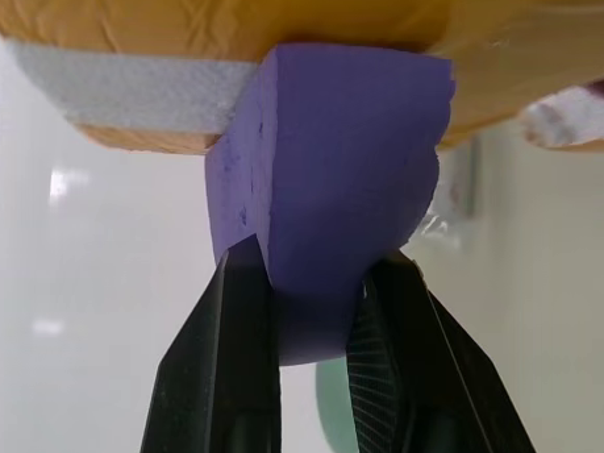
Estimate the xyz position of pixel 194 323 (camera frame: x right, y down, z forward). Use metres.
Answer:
(-0.015, 0.013, 0.070)

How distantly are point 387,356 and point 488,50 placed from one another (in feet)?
0.152

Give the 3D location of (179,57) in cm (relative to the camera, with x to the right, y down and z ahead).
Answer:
(-1.7, -2.3, 7.0)

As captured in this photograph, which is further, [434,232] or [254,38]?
[434,232]

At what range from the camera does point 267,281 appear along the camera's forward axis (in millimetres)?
74

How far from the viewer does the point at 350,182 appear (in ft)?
0.231

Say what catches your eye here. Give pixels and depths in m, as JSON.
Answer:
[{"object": "purple foam handle", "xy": [334, 166], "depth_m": 0.069}]

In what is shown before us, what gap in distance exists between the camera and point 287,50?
6.4 cm

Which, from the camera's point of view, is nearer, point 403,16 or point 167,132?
point 403,16

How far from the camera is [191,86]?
0.077m

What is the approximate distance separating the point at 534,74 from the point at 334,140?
4.1 centimetres

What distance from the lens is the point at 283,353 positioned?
86 mm

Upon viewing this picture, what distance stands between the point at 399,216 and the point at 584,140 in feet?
0.524

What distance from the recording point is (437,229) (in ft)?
1.412

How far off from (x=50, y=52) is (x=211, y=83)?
23 millimetres

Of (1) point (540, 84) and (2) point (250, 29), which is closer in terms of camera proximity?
(2) point (250, 29)

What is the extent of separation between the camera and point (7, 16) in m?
0.062

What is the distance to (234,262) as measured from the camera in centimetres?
7.7
